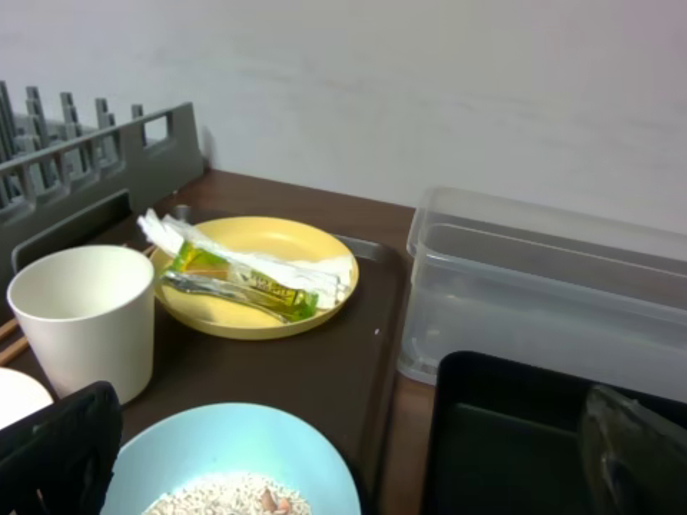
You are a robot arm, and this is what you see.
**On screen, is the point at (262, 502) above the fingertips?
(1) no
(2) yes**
1

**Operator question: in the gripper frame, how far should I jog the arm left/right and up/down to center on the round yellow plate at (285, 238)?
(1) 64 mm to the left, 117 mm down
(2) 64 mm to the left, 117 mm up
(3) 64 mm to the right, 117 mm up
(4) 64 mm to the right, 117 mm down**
1

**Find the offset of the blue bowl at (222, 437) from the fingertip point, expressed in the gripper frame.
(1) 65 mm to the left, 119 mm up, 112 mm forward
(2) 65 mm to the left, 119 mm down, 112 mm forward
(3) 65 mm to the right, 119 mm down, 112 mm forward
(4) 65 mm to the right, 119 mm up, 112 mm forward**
2

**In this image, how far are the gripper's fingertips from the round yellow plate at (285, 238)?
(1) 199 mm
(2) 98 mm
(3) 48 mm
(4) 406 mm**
4

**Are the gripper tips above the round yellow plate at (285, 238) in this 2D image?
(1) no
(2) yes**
1

